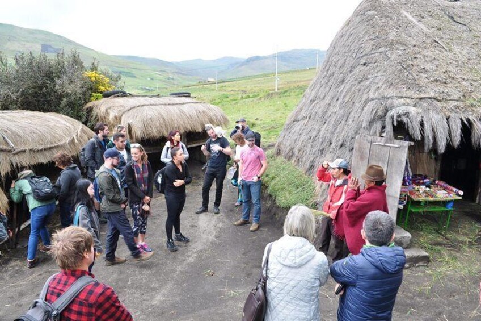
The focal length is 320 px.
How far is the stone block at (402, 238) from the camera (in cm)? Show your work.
Endpoints: (396, 225), (407, 247)
True span: about 41.3 cm
Span in pixels = sqrt((407 - 396)^2 + (247 - 225)^2) = 25 px
Distance from the camera = focal length * true span / span in pixels = 320 * 41.3 / 25 = 528.6 cm
